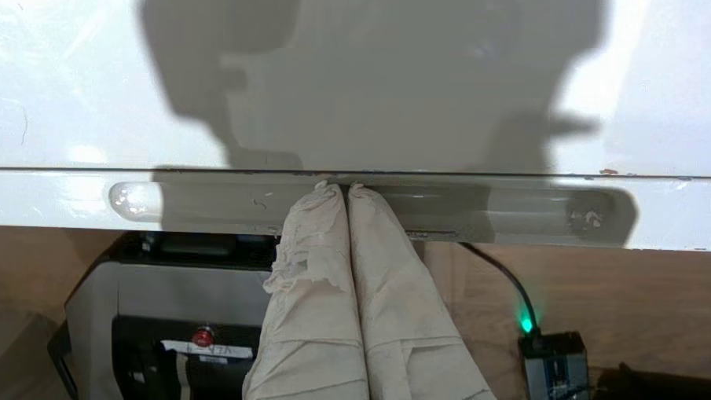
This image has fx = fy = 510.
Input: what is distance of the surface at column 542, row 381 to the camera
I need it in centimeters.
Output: Roughly 86.8 centimeters.
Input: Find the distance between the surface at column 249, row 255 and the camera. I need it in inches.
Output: Looks like 23.5 inches.
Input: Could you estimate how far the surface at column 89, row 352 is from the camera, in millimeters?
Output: That's 681 millimeters.
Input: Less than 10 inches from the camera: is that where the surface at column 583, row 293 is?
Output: No.
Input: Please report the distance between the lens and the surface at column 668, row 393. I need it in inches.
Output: 35.3 inches or so.
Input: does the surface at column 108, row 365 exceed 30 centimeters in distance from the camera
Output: Yes.
